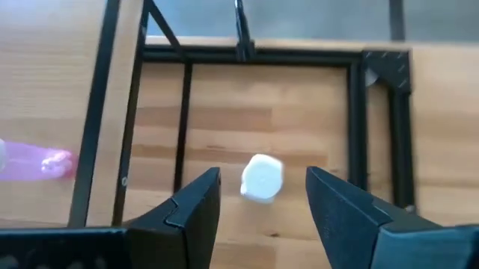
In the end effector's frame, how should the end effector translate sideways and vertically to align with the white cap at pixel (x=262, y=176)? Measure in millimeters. You'd move 7 mm right and 69 mm down.
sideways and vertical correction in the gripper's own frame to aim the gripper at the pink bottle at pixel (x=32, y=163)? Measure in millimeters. Shift 177 mm left and 32 mm down.
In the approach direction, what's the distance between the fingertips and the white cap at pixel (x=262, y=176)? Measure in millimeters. Approximately 115 mm.
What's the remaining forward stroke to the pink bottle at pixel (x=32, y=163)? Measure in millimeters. About 73 mm along the axis.
